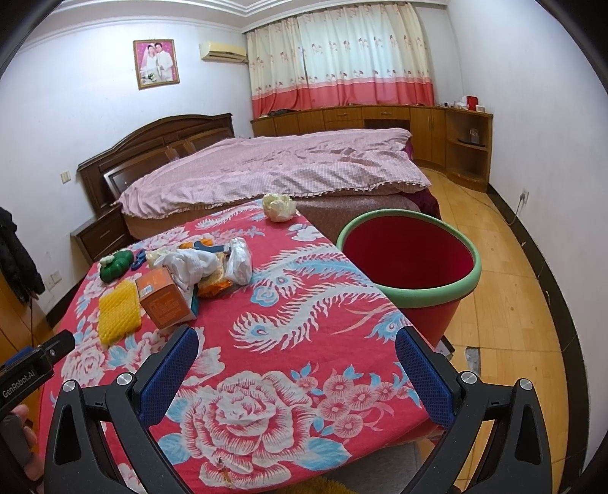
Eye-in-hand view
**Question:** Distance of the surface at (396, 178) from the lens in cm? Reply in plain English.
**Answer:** Roughly 66.9 cm.

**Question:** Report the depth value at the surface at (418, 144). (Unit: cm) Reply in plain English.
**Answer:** Close to 231.2 cm.

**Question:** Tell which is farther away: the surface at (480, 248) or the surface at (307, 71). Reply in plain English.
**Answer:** The surface at (307, 71) is more distant.

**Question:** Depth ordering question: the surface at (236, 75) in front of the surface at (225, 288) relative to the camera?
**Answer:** No

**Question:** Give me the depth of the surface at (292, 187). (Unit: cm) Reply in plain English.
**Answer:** 84.0 cm from the camera.

